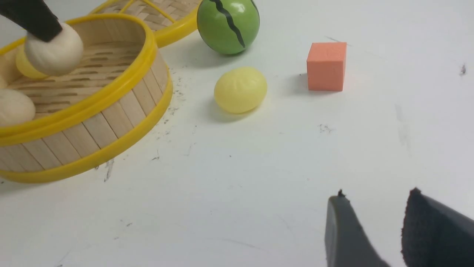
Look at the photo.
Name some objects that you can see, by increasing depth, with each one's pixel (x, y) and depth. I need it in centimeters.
orange cube block: [326, 62], 29.9 cm
yellow bamboo steamer basket: [121, 87], 30.2 cm
yellow bun: [241, 90], 30.9 cm
green striped ball: [227, 27], 36.5 cm
yellow bun: [23, 65], 39.9 cm

